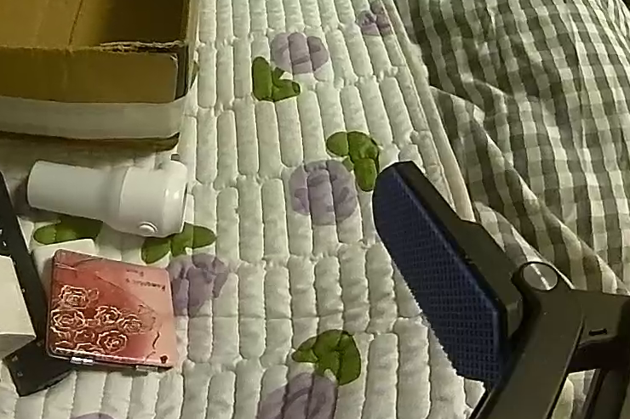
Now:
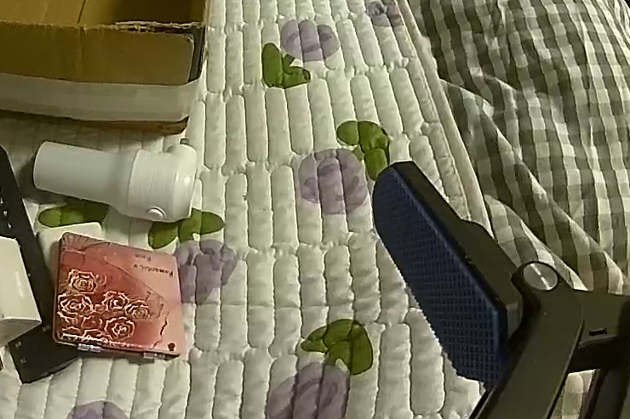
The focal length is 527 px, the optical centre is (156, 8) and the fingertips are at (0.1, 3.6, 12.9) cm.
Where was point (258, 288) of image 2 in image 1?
[249, 300]
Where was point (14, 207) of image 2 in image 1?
[9, 226]
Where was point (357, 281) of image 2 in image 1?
[346, 292]
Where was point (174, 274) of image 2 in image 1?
[167, 288]
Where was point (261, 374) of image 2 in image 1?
[253, 385]
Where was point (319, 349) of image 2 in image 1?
[309, 360]
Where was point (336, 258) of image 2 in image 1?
[326, 269]
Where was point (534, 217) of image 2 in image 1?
[525, 223]
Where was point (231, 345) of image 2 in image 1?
[223, 356]
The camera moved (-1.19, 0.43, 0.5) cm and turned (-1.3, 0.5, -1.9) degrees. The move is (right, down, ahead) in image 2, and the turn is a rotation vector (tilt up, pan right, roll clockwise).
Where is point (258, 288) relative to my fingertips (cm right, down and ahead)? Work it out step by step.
Match in image 1: (249, 300)
Lens distortion: too large to triangulate
Estimated depth ≈ 25.5 cm
Right of the camera ≈ 5.6 cm
Down from the camera ≈ 15.4 cm
From the fingertips = (right, down, depth) − fingertips = (5.6, 15.4, 25.5) − (0.1, 3.6, 12.9) = (5.5, 11.8, 12.6) cm
Between the fingers? no
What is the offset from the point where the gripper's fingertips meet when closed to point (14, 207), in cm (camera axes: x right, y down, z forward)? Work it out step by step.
Match in image 1: (9, 226)
Lens distortion: too large to triangulate
Estimated depth ≈ 28.6 cm
Right of the camera ≈ -8.3 cm
Down from the camera ≈ 11.7 cm
From the fingertips = (right, down, depth) − fingertips = (-8.3, 11.7, 28.6) − (0.1, 3.6, 12.9) = (-8.4, 8.1, 15.7) cm
Between the fingers? no
